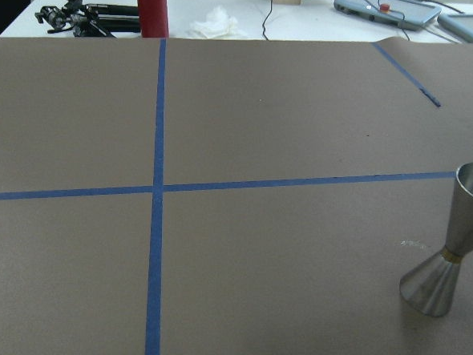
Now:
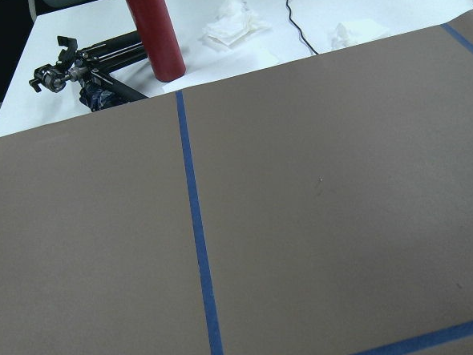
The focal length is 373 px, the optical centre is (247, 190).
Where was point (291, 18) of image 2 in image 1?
[264, 34]
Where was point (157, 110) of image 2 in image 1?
[142, 46]
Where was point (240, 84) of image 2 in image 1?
[213, 44]
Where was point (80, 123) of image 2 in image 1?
[75, 41]
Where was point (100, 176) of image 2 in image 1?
[86, 73]
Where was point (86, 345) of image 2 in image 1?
[53, 157]
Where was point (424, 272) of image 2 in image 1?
[319, 154]
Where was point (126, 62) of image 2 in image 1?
[120, 28]
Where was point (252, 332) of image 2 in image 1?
[187, 166]
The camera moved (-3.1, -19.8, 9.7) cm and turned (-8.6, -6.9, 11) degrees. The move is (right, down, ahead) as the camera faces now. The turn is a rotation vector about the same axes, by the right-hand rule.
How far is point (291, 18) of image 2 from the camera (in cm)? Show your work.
Match in image 1: (264, 34)
Lens distortion: small
With the camera's turn undone = (264, 34) rotated by (8.6, 6.9, -11) degrees = (274, -43)
Parallax in y = -43 − 18 = -61 px
Pixels from centre = -43 − 190 = -233 px
Depth = (focal length × move down − pixels from centre × move ahead) / parallax = (373 × (-19.8) − (-233) × 9.7) / (-61) = (-7385.4 − (-2260.1)) / (-61) = -5125.3 / (-61) = 84.0 cm
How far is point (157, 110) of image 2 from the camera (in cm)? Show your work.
Match in image 1: (142, 46)
Lens distortion: small
With the camera's turn undone = (142, 46) rotated by (8.6, 6.9, -11) degrees = (152, 3)
Parallax in y = 3 − 110 = -107 px
Pixels from centre = 3 − 190 = -187 px
Depth = (focal length × move down − pixels from centre × move ahead) / parallax = (373 × (-19.8) − (-187) × 9.7) / (-107) = (-7385.4 − (-1813.9)) / (-107) = -5571.5 / (-107) = 52.1 cm
